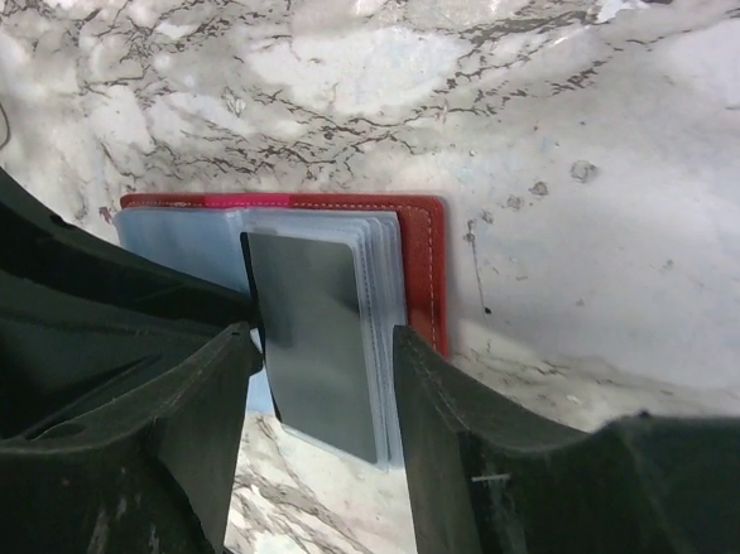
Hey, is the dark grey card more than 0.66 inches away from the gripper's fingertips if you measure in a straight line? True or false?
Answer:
True.
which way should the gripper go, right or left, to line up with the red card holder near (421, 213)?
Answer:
right
